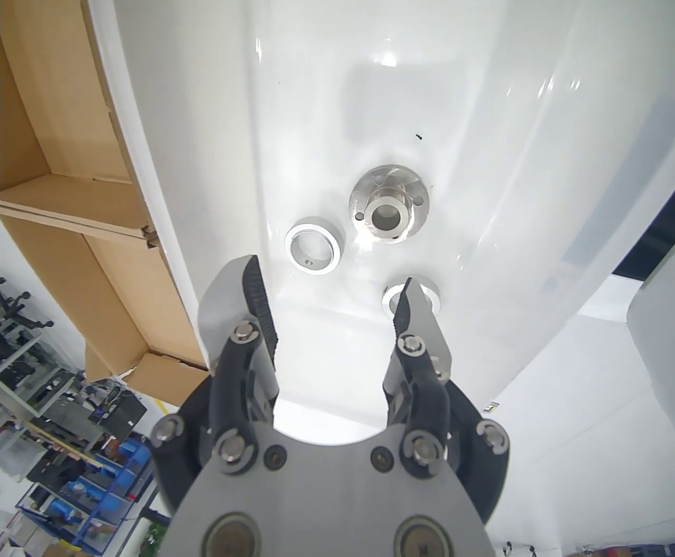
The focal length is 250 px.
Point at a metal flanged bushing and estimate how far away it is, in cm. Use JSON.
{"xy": [312, 244], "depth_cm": 22.2}
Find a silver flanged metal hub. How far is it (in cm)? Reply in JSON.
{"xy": [390, 198], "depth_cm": 15.8}
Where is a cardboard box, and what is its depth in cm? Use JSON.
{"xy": [74, 209], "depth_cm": 19.3}
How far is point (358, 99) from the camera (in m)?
0.152
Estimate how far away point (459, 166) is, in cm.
15.9
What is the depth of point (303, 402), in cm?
41.0
